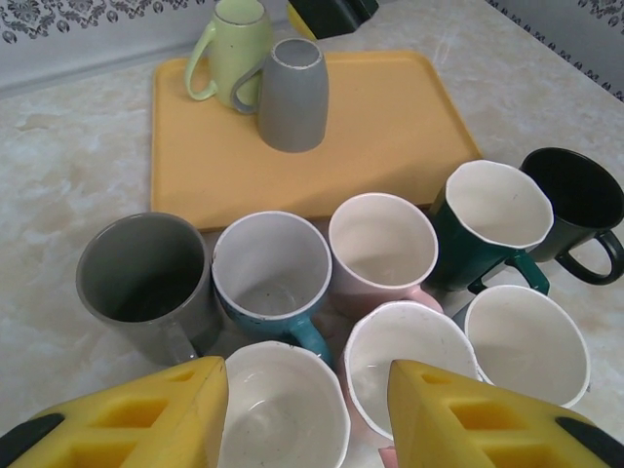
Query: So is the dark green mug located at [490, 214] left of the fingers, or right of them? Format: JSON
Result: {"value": "right"}
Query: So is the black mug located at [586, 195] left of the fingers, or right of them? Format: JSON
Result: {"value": "right"}
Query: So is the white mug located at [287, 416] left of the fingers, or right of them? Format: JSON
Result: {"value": "left"}
